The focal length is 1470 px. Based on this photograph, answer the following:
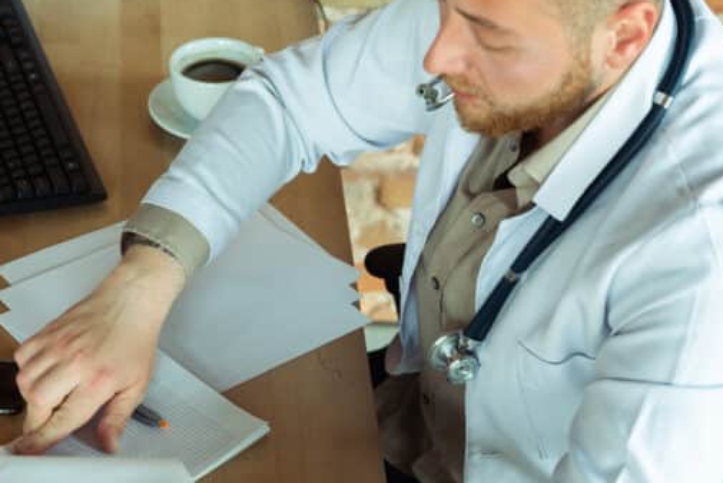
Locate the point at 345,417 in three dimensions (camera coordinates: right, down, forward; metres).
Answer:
(-0.01, 0.16, 1.35)

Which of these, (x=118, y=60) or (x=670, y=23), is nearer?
(x=670, y=23)

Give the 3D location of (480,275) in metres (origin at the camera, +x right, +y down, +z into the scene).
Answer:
(0.11, 0.03, 1.37)

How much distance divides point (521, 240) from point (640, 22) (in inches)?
9.0

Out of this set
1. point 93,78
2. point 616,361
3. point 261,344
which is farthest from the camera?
point 93,78

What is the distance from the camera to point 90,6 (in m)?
1.88

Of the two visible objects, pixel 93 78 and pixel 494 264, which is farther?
pixel 93 78

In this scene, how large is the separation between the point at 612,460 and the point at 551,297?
197mm

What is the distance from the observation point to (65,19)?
185cm

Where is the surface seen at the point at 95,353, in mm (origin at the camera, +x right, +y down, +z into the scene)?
(-238, 100, 1301)

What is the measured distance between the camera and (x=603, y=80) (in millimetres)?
1300

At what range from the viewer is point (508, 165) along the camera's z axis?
1.44 metres

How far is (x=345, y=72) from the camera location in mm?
1577

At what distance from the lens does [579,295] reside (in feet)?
4.14

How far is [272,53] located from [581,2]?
2.00 feet

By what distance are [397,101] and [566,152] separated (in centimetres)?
32

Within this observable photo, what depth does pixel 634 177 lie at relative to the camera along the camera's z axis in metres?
1.28

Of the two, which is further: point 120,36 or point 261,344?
point 120,36

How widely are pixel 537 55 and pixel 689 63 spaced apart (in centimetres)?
15

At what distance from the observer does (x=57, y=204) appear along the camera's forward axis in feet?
5.05

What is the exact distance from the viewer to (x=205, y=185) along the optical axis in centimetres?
148

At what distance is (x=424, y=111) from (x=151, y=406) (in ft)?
1.51

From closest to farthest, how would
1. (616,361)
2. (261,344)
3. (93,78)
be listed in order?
(616,361)
(261,344)
(93,78)
